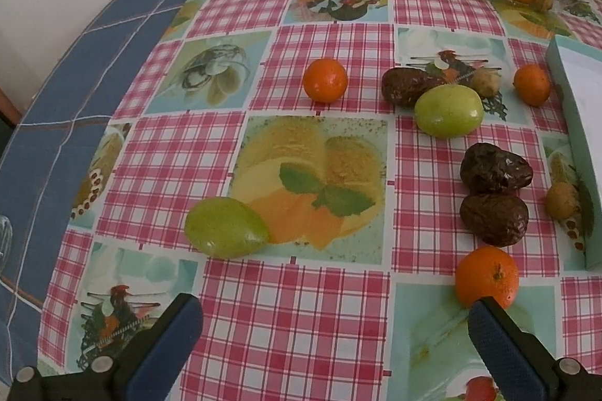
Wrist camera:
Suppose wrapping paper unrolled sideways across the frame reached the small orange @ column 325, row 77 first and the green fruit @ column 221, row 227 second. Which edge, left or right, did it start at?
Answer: right
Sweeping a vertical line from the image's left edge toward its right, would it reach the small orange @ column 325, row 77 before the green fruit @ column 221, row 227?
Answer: no
